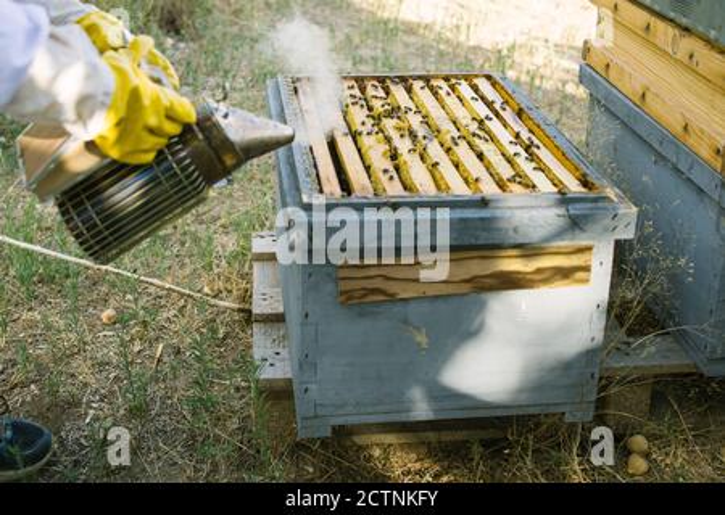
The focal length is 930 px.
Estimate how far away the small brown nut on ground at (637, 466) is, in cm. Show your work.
Edges: (637, 453), (637, 476)
Real size: about 7.2 cm
Size in the image = 476 - 453 = 23 px
Depth = focal length * real size / size in the image = 930 * 7.2 / 23 = 291.1 cm
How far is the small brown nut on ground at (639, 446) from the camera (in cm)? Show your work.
Edges: (626, 444), (649, 444)
Real size: about 7.3 cm
Size in the image = 649 - 626 = 23 px
Depth = focal length * real size / size in the image = 930 * 7.3 / 23 = 295.2 cm
